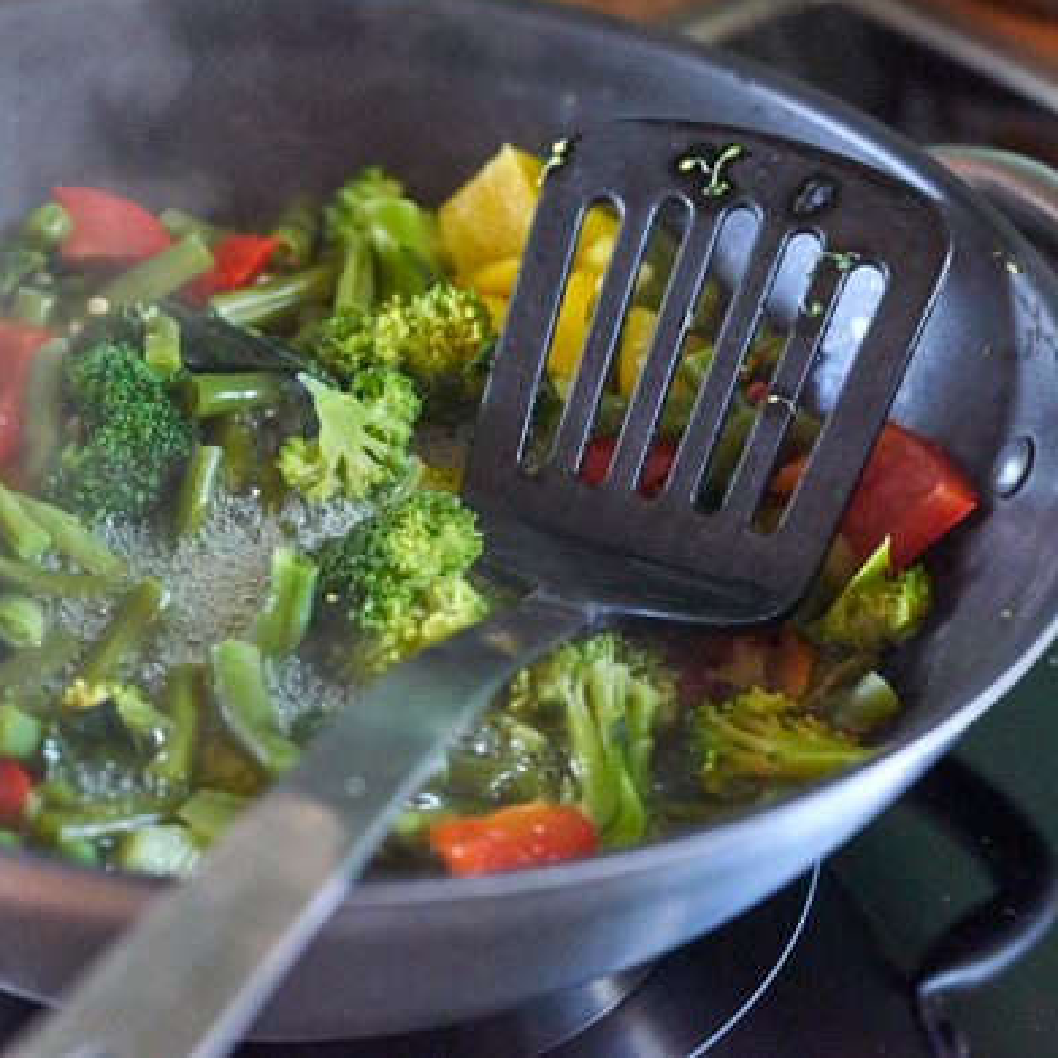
farther from viewpoint the yellow bell pepper piece @ [491, 209] vs the broccoli floret @ [602, 723] = The yellow bell pepper piece.
depth of the red bell pepper slice @ [512, 840] = 48.7 centimetres.
the red bell pepper slice @ [512, 840] end-to-end length = 2.7 centimetres.
the broccoli floret @ [602, 723] width estimate = 2.8 centimetres.
